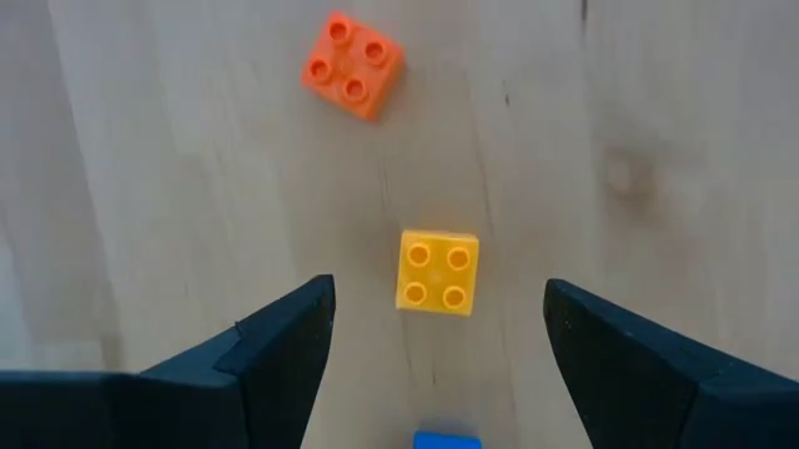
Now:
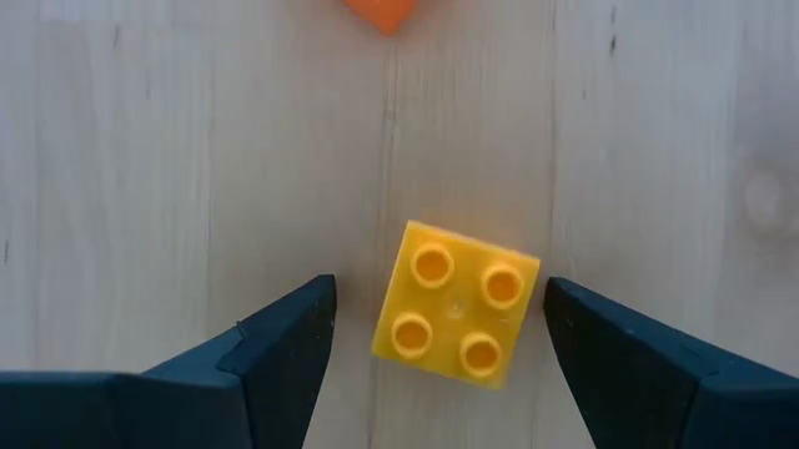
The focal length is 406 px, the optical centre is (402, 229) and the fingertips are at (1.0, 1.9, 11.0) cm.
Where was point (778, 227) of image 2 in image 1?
[635, 194]
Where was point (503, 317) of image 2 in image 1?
[463, 275]
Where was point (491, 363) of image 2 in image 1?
[460, 301]
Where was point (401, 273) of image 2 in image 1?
[403, 264]
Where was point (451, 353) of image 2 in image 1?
[437, 299]
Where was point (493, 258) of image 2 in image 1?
[451, 244]
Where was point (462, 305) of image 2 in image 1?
[440, 272]
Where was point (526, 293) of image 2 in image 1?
[473, 260]
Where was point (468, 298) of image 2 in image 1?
[442, 268]
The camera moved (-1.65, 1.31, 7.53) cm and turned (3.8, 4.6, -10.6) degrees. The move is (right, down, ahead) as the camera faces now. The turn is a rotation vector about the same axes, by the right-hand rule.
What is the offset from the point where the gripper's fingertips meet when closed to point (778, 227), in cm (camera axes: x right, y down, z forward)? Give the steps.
Match in image 1: (635, 194)
Lens distortion: small
Without the rotation = (635, 194) rotated by (-3.8, -4.6, 10.6) degrees = (594, 260)
Disparity in x = 594 − 778 = -184 px
Pixels from centre = 594 − 402 = 192 px
Depth = (focal length × move right − pixels from centre × move ahead) / disparity = (406 × (-1.65) − 192 × 7.53) / (-184) = (-669.9 − 1445.76) / (-184) = -2115.66 / (-184) = 11.5 cm
Right of the camera ≈ 10.8 cm
Down from the camera ≈ 0.0 cm
From the fingertips = (right, down, depth) − fingertips = (10.8, 0.0, 11.5) − (1.0, 1.9, 11.0) = (9.8, -1.9, 0.5) cm
If I closed now, would that point be between the fingertips? no
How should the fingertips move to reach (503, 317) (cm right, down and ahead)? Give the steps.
Match in image 1: (463, 275)
Lens distortion: small
Without the rotation = (463, 275) rotated by (-3.8, -4.6, 10.6) degrees = (419, 309)
Disparity in x = 419 − 503 = -84 px
Pixels from centre = 419 − 402 = 17 px
Depth = (focal length × move right − pixels from centre × move ahead) / disparity = (406 × (-1.65) − 17 × 7.53) / (-84) = (-669.9 − 128.01) / (-84) = -797.91 / (-84) = 9.5 cm
Right of the camera = (x − centre x) × depth / focal length = (503 − 402) × 9.5 / 406 = 2.4 cm
Down from the camera = (y − centre y) × depth / focal length = (317 − 229) × 9.5 / 406 = 2.1 cm
From the fingertips = (right, down, depth) − fingertips = (2.4, 2.1, 9.5) − (1.0, 1.9, 11.0) = (1.4, 0.2, -1.5) cm
If I closed now, would that point be between the fingertips? yes
